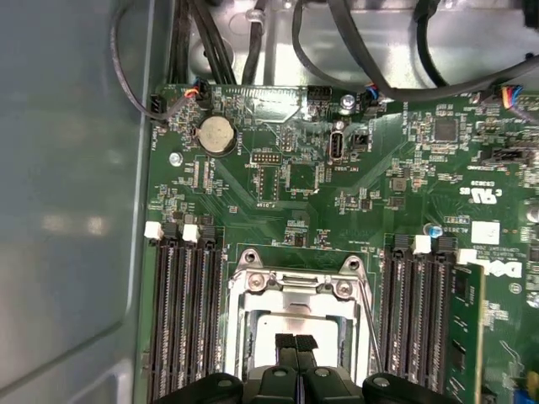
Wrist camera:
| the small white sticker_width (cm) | 1.4 |
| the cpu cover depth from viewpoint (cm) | 17.4 |
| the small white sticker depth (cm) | 17.1 |
